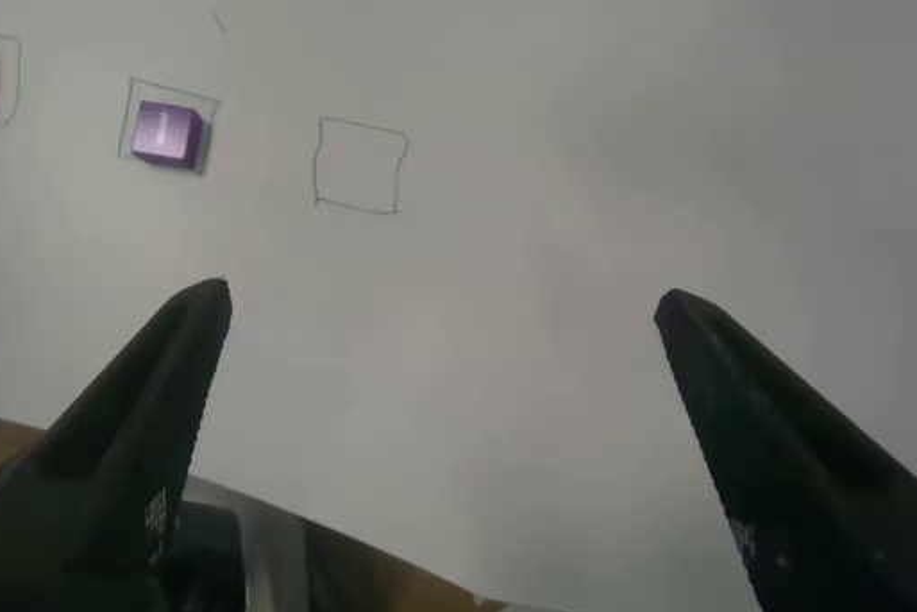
**Question:** In this image, is the pen-drawn square near (360,153) narrower than 3.4 cm? (Y/N)
**Answer:** N

**Question:** How far is the pen-drawn square near (360,153) from me, looking through this camera, in cm?
**Answer:** 32.8 cm

